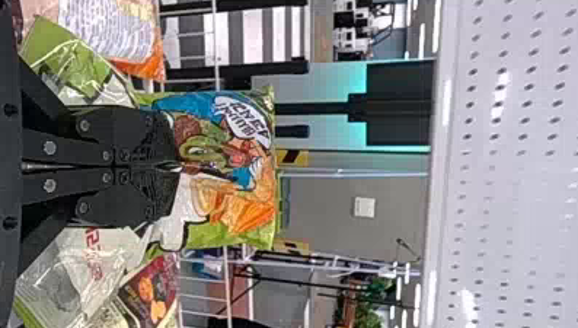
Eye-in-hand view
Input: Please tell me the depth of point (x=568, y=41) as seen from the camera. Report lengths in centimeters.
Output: Depth: 29.3 cm.
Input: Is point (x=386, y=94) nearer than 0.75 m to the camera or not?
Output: Nope.
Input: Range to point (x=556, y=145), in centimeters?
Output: Around 31.1 cm.
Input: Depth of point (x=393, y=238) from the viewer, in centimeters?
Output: About 198.7 cm.
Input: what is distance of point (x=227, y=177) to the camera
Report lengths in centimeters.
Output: Its depth is about 23.4 cm.
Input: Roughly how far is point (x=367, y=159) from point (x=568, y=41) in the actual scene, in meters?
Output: ~1.734 m
